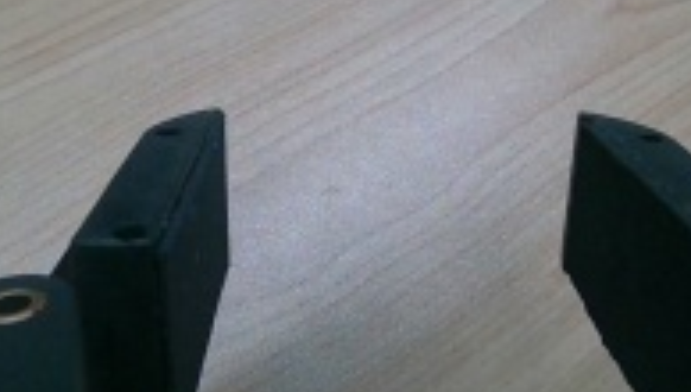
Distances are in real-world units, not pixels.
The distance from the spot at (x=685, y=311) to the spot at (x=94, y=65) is 11.8 cm.
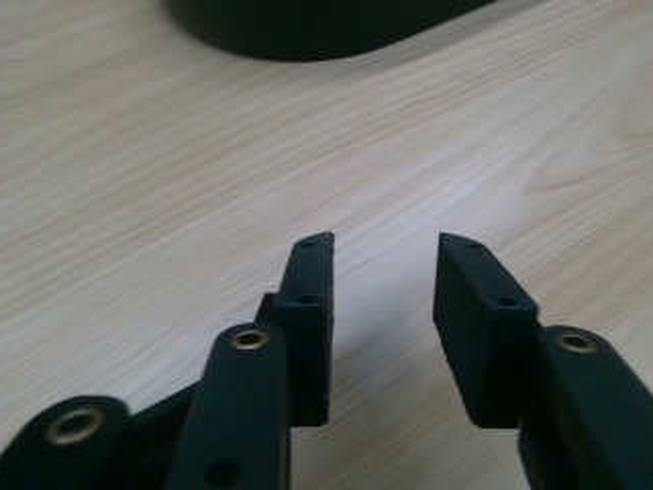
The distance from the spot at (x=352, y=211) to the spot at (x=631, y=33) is 15.9 cm.
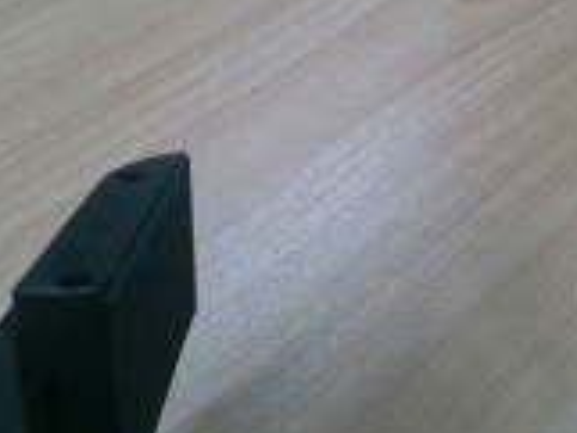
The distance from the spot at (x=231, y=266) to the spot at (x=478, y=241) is 4.4 cm.
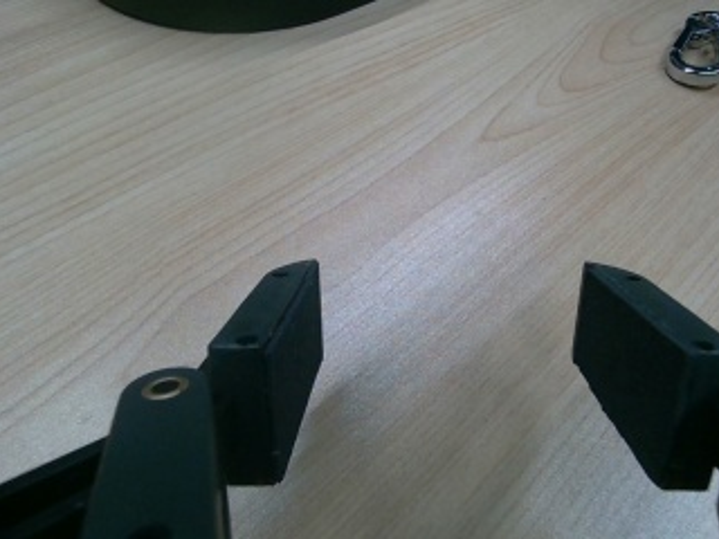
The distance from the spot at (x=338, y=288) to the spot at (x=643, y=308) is 7.7 cm.
